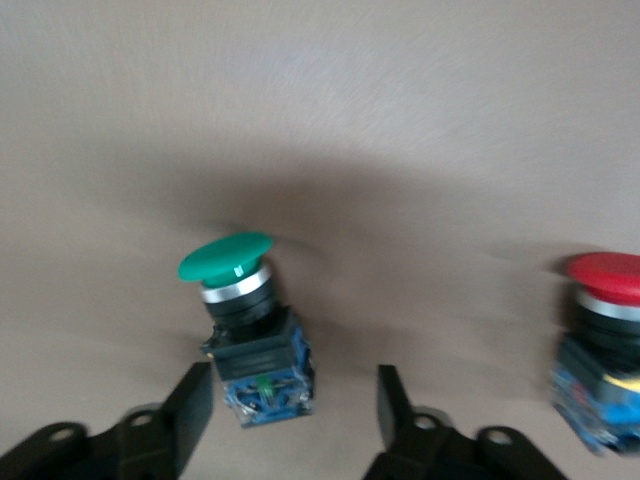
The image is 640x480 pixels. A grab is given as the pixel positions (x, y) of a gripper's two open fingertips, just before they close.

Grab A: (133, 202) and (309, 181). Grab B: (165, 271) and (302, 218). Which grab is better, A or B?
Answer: B

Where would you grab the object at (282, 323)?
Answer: [[191, 336], [319, 306]]

